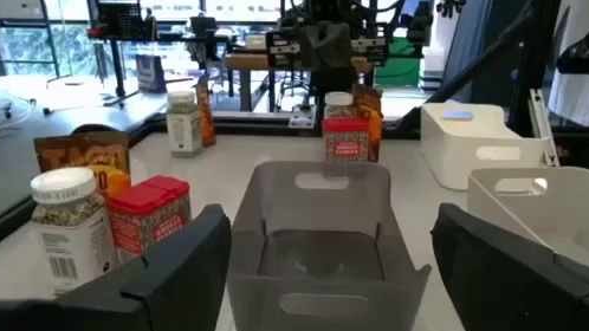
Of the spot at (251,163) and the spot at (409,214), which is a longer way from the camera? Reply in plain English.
Probably the spot at (251,163).

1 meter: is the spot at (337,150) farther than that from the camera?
no

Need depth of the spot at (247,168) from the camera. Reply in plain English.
The spot at (247,168) sits about 0.668 meters away.

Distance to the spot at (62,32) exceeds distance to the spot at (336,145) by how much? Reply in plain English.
Looks like 2.933 meters.

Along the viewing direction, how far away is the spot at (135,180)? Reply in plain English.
Somewhere near 0.628 meters.

